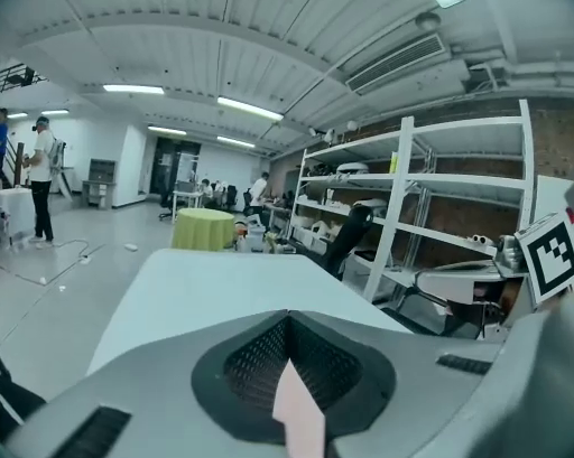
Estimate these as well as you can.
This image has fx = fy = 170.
The distance from the camera to the spot at pixel (425, 115) is 1.5 meters.
In terms of distance to the camera, between the spot at pixel (367, 193) and the spot at pixel (176, 329) the larger belongs to the spot at pixel (367, 193).
Of the spot at pixel (372, 123) and the spot at pixel (400, 282), the one nearer the lens is the spot at pixel (400, 282).
Seen from the camera, the spot at pixel (425, 170) lies at a depth of 1.5 meters.
